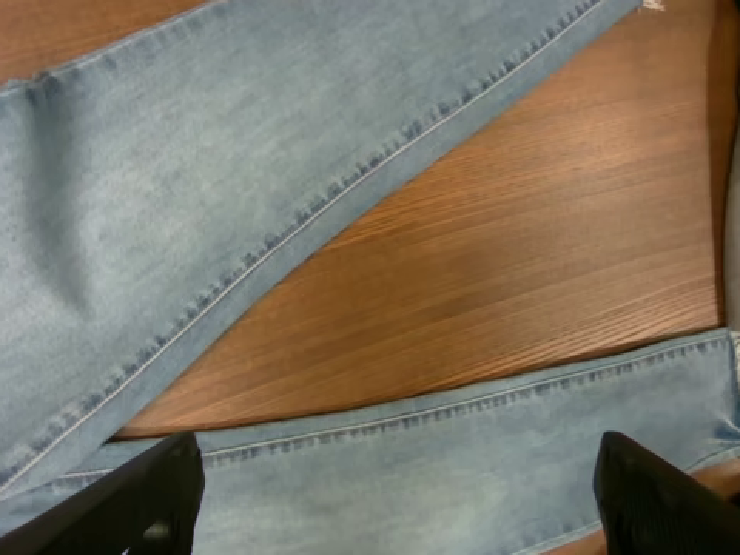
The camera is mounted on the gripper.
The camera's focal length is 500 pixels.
the jeans seen at (136, 184) L-R distance from jaws (mm; use signs: + is left) = +176
fingertip advance needed to reach the jeans seen at (136, 184) (mm) = 251
